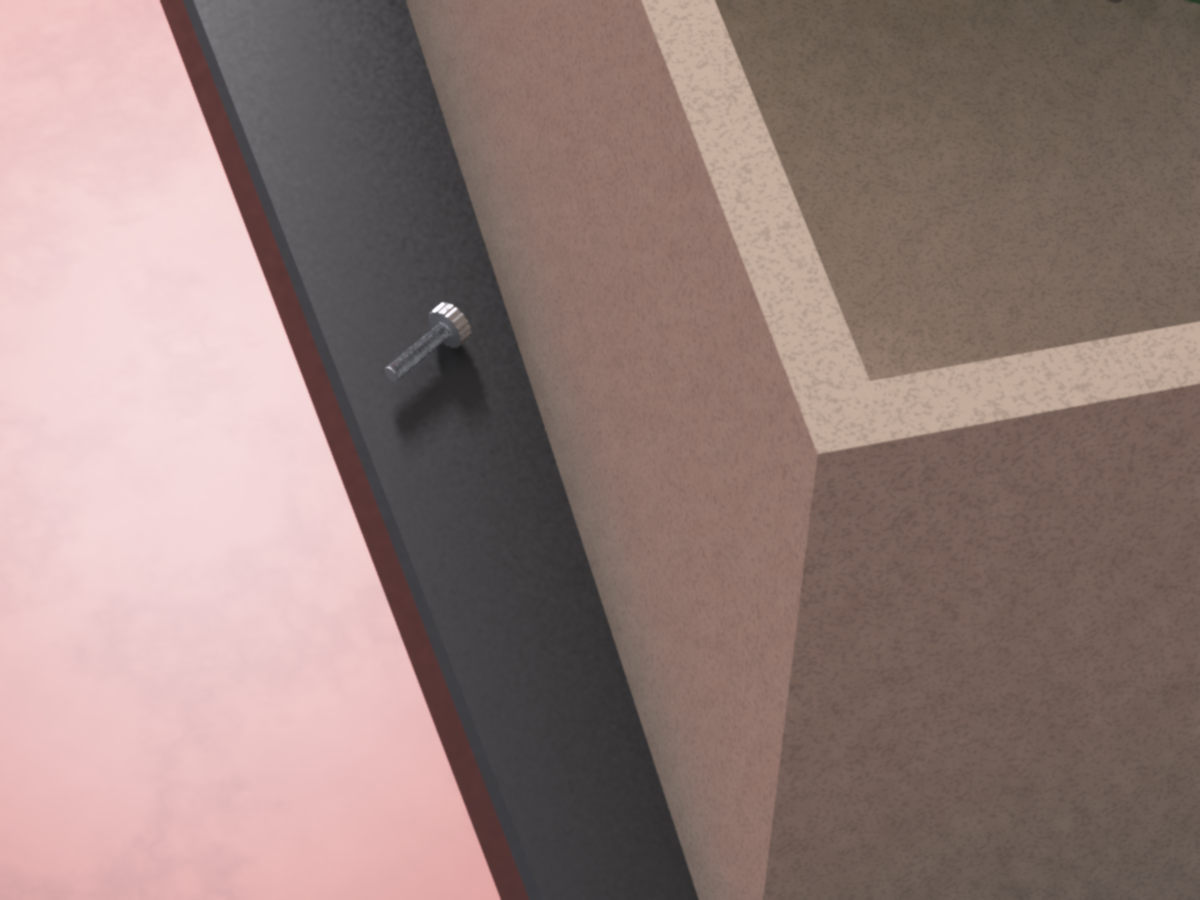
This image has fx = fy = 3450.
<question>Which is further into the scene, the spot at pixel [843, 564] or the spot at pixel [935, 49]?</question>
<answer>spot at pixel [935, 49]</answer>
<question>In this picture, how far from the camera is the spot at pixel [621, 332]? Give it in mm. Just the number.</question>
<answer>631</answer>
<question>Let me know whether the bolt at [441, 332] is farther from the camera than 500 mm. Return a boolean.</question>
<answer>True</answer>
<question>depth from camera for the spot at pixel [661, 741]
Give it in mm. Just the number.</question>
<answer>663</answer>
<question>How distant is the spot at pixel [935, 49] from the bolt at [441, 332]? Give it in mm. Just the number.</question>
<answer>146</answer>
<question>Could you estimate how far the spot at pixel [361, 220] is from the camera? Give it in mm. Just the number.</question>
<answer>765</answer>
<question>At what distance from the camera does the spot at pixel [1106, 233] appear? Give it in mm. Just the number.</question>
<answer>765</answer>
<question>How far does the spot at pixel [1057, 126] lie from the point of view of this shot? Give it in mm. Just the number.</question>
<answer>786</answer>
